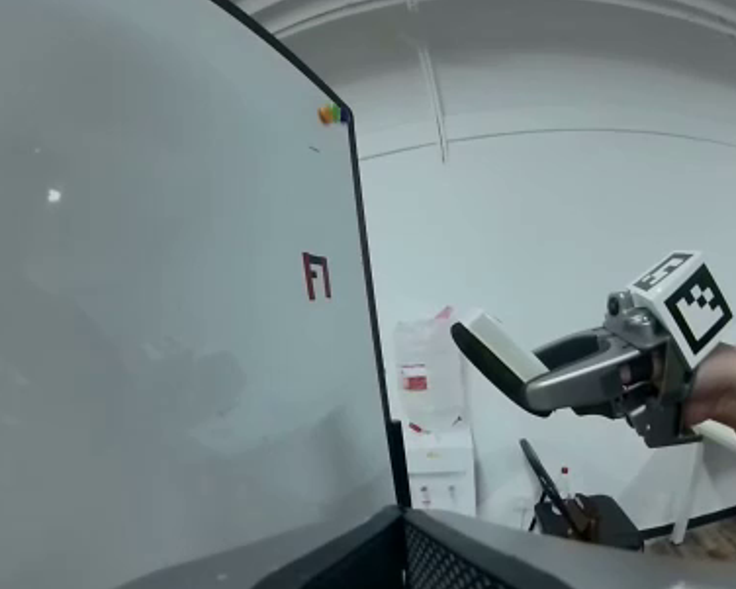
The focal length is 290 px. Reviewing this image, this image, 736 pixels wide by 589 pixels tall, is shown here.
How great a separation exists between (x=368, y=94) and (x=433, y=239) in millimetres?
915

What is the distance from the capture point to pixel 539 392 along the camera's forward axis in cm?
20.2

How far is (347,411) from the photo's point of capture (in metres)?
0.374

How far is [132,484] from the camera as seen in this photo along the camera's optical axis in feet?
0.448

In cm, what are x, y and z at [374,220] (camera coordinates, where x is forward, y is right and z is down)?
(141.9, 3.0, -35.2)

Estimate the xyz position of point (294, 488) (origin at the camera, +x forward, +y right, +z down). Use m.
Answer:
(0.257, -0.080, 0.194)

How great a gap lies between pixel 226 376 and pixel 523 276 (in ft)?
4.107

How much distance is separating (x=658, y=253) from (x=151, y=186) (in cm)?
168.4

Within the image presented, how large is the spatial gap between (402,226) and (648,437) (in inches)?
50.40

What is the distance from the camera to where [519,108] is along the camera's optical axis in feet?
4.237

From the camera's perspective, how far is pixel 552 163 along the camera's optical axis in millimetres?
1215

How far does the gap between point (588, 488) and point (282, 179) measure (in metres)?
1.652

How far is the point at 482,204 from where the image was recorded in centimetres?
128.6

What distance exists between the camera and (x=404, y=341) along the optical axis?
1.102 meters

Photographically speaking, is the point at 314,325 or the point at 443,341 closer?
the point at 314,325

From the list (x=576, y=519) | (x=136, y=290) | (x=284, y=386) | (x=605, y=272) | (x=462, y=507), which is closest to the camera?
(x=136, y=290)

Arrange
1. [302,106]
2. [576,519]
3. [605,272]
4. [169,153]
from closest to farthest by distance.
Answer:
[169,153]
[302,106]
[576,519]
[605,272]

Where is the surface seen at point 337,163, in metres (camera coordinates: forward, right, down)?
(0.466, -0.048, -0.207)

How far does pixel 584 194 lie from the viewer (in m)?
1.157

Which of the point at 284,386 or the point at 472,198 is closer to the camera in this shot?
the point at 284,386

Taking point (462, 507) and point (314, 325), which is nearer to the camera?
point (314, 325)

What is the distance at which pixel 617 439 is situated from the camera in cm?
97.2

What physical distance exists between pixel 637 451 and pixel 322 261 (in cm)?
160.6
